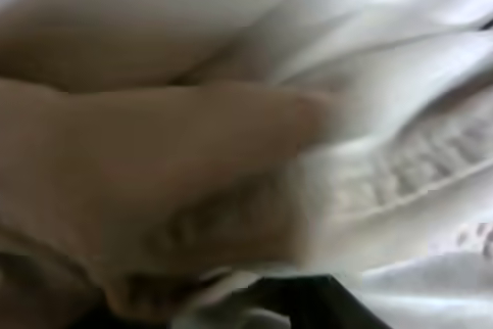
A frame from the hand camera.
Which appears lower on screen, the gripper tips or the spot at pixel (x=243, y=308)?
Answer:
the spot at pixel (x=243, y=308)
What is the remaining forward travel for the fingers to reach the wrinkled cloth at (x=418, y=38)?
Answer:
around 0.035 m
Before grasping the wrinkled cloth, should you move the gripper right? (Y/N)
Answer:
Y
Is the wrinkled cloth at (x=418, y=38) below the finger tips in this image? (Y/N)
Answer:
N
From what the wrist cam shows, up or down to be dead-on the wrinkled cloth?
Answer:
up
